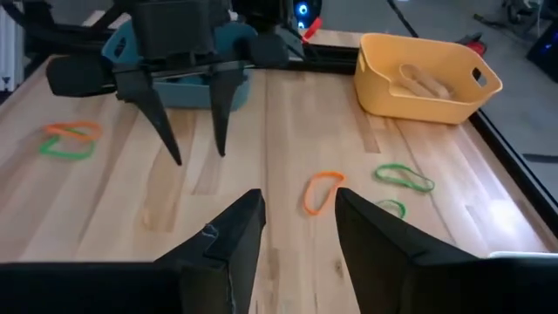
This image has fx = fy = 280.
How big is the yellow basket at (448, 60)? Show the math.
Actual size: about 20.8 cm
Opposite edges: (356, 71), (499, 89)
Size in pixels = sqrt((499 - 356)^2 + (89 - 71)^2) = 144 px
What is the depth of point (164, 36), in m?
0.190
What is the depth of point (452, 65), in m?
0.499
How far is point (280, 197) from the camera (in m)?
0.338
